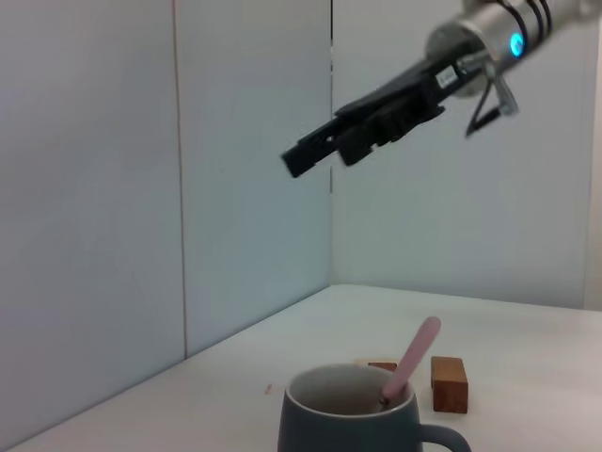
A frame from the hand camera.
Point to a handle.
(x=412, y=359)
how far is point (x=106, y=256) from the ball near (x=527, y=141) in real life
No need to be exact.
I'd need a view that shows the ball, and this one doesn't.
